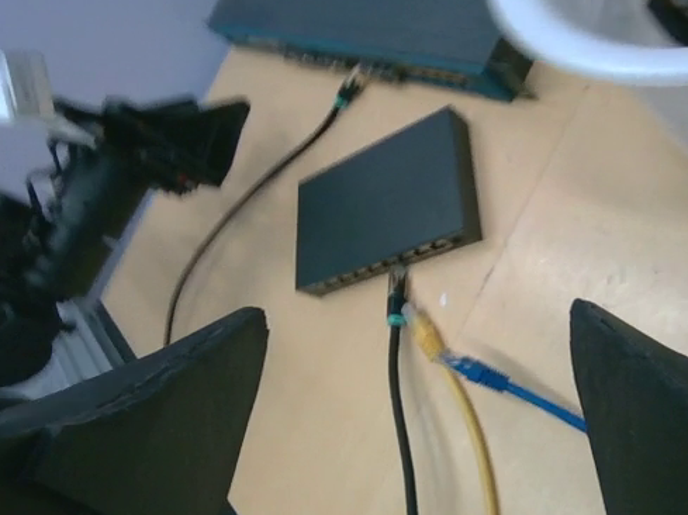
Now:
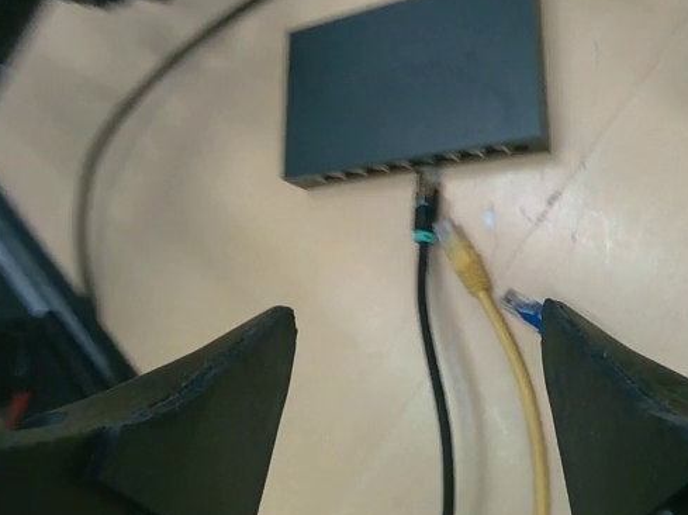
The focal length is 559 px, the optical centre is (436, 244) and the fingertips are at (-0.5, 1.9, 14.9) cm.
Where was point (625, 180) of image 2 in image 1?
[537, 253]
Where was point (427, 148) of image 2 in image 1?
[391, 250]
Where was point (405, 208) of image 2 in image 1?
[384, 302]
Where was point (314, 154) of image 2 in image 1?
[315, 267]
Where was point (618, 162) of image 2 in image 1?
[530, 240]
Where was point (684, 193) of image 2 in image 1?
[580, 256]
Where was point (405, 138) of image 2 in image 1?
[377, 244]
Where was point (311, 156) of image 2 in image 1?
[313, 270]
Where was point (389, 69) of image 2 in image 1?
[363, 197]
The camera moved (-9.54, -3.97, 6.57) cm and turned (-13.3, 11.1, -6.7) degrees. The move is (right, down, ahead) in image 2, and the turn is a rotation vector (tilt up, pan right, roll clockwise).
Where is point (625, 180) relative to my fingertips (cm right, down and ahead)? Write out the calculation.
Same point in image 1: (537, 253)
Lens distortion: small
Without the rotation = (537, 253) rotated by (13.3, -11.1, 6.7) degrees = (434, 128)
Disparity in x = 434 - 625 = -191 px
Pixels from centre = 434 - 436 = -2 px
Depth = (focal length * move right - pixels from centre * move ahead) / disparity = (559 * (-9.54) - (-2) * 6.57) / (-191) = (-5332.86 - (-13.14)) / (-191) = -5319.72 / (-191) = 27.9 cm
Right of the camera = (x - centre x) * depth / focal length = (625 - 436) * 27.9 / 559 = 9.4 cm
Down from the camera = (y - centre y) * depth / focal length = (180 - 244) * 27.9 / 559 = -3.2 cm
Offset = (right, down, depth) - fingertips = (9.4, -3.2, 27.9) - (-0.5, 1.9, 14.9) = (9.9, -5.1, 13.0) cm
Between the fingers? no
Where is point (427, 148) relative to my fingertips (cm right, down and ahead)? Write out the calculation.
Same point in image 1: (391, 250)
Lens distortion: small
Without the rotation = (391, 250) rotated by (13.3, -11.1, 6.7) degrees = (283, 104)
Disparity in x = 283 - 427 = -144 px
Pixels from centre = 283 - 436 = -153 px
Depth = (focal length * move right - pixels from centre * move ahead) / disparity = (559 * (-9.54) - (-153) * 6.57) / (-144) = (-5332.86 - (-1005.21)) / (-144) = -4327.65 / (-144) = 30.1 cm
Right of the camera = (x - centre x) * depth / focal length = (427 - 436) * 30.1 / 559 = -0.5 cm
Down from the camera = (y - centre y) * depth / focal length = (148 - 244) * 30.1 / 559 = -5.2 cm
Offset = (right, down, depth) - fingertips = (-0.5, -5.2, 30.1) - (-0.5, 1.9, 14.9) = (0.0, -7.1, 15.2) cm
Between the fingers? no
